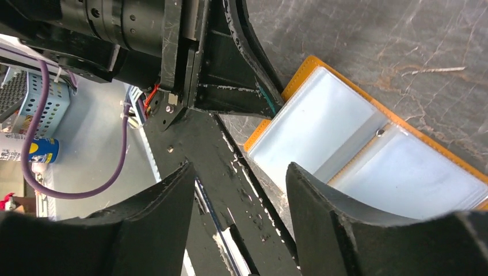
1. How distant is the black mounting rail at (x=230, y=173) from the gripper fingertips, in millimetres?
about 117 millimeters
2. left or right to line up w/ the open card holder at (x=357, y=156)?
right
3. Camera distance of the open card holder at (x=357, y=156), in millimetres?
about 190 millimeters
